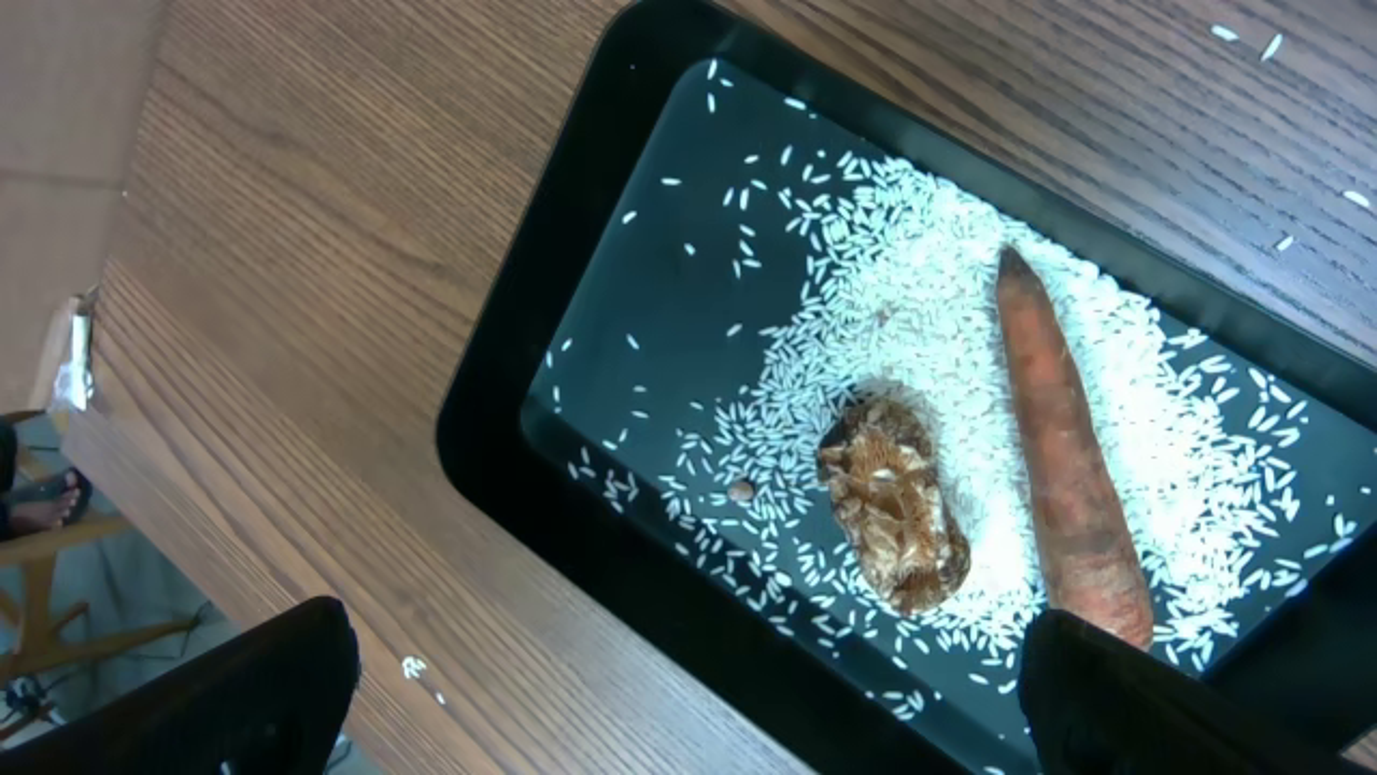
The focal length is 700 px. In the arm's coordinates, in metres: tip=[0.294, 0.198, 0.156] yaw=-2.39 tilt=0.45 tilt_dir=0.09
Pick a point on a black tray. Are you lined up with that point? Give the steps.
Black tray: at (609, 550)
Spot straight below the gripper: (842, 419)
Error right in the picture ≈ -0.088 m
Error up in the picture ≈ -0.063 m
Picture right, in the arm's axes = (cos(yaw), sin(yaw)) = (cos(-2.39), sin(-2.39)) = (-0.731, -0.683)
Picture up, in the arm's axes = (-sin(yaw), cos(yaw)) = (0.683, -0.731)
Move = error right · picture right + error up · picture up = -0.088 · (-0.731, -0.683) + (-0.063) · (0.683, -0.731) = (0.021, 0.106) m
Target = tip + move = (0.294, 0.198) + (0.021, 0.106) = (0.315, 0.304) m
Length of the move = √(0.021² + 0.106²) = 0.108 m
Lined up (within 0.02 m)? 0.108 ≥ 0.02, so no
